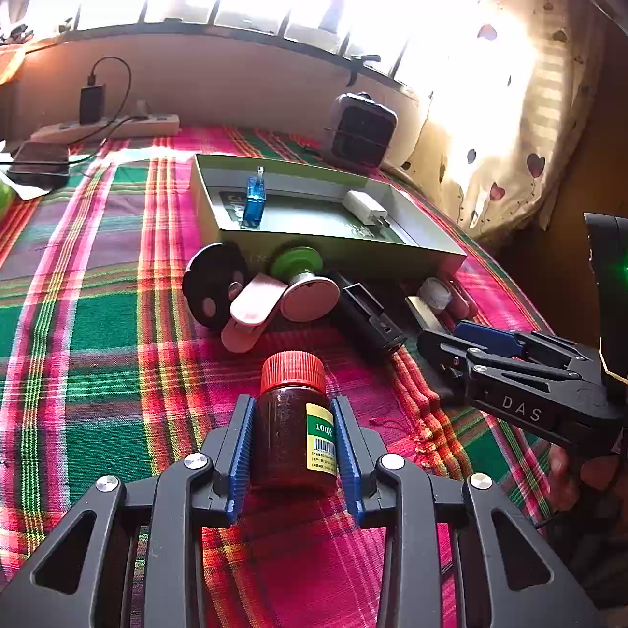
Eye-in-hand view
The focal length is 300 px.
Which thirds line could the plaid cloth near (59, 363) reach without crossing the centre of the frame: right or left?
Answer: left
With the gripper at the image centre, which of its sides is less likely to bump the plaid cloth near (59, 363), left or right?
Answer: right
